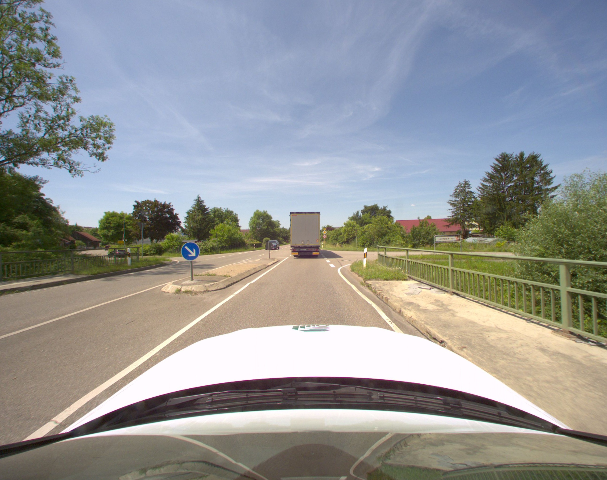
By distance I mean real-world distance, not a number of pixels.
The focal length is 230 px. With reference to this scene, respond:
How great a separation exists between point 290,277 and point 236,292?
119 inches

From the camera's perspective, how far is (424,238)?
29933mm

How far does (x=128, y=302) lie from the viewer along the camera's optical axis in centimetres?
560

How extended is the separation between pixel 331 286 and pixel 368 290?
1278 mm

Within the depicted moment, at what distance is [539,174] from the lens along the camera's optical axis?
55526mm

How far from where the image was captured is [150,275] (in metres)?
10.4

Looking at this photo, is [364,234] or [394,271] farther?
[364,234]

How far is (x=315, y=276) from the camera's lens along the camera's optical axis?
945 cm

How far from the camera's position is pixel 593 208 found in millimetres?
6995

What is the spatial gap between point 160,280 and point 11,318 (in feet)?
13.7

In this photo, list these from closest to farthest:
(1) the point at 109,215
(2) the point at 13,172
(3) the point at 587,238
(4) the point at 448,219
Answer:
(3) the point at 587,238, (2) the point at 13,172, (1) the point at 109,215, (4) the point at 448,219

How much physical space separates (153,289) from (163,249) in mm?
37599

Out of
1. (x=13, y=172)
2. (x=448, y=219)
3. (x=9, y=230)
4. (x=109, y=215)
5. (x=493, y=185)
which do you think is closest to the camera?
(x=13, y=172)

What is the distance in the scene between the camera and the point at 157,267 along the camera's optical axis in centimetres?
1377

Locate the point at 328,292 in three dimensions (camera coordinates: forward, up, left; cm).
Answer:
(658, -154, -60)

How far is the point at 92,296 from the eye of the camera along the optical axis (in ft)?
20.5

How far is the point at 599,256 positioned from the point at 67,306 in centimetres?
1404

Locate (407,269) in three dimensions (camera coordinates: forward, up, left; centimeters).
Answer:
(760, -100, -334)

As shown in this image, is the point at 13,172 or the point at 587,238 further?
the point at 13,172

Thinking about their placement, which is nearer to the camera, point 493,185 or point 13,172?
point 13,172

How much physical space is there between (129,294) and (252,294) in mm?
3559

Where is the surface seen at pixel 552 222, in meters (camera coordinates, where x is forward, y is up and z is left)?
(7.15, 0.51, -7.69)

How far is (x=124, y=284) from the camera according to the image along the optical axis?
803cm
